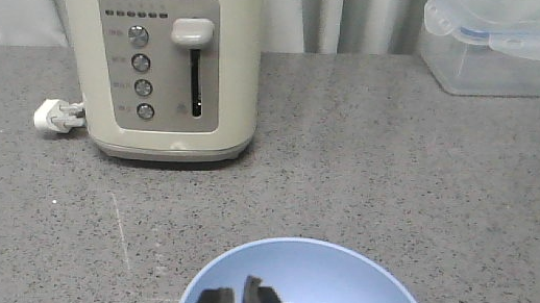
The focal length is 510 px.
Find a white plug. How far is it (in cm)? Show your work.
Position in the image: (55, 116)
Endpoints: (59, 99), (59, 132)
Size in pixels = 132 − 99 = 33 px
Actual size ≈ 3.1 cm
Depth = focal length × actual size / size in pixels = 510 × 3.1 / 33 = 47.9 cm
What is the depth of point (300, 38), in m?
0.635
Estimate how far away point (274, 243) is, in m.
0.313
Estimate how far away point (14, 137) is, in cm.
48.5
